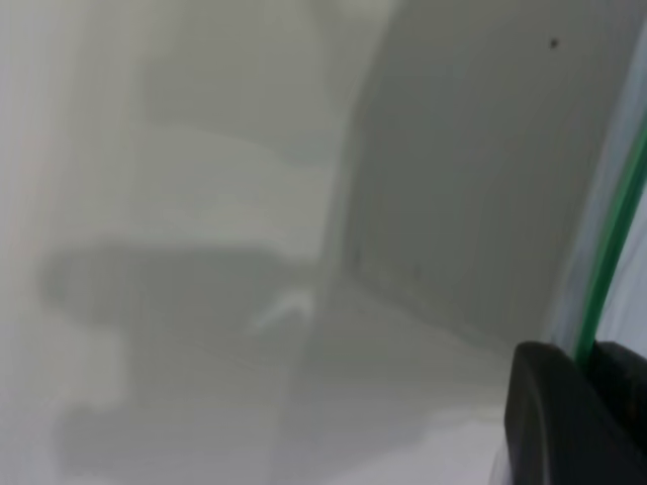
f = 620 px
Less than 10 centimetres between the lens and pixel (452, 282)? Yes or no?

no

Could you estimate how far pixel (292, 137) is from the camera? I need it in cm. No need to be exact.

approx. 27 centimetres

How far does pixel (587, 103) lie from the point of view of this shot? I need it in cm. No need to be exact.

approx. 30 centimetres

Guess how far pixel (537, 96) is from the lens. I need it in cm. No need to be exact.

approx. 30 centimetres

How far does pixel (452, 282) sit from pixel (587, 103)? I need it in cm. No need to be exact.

approx. 11 centimetres

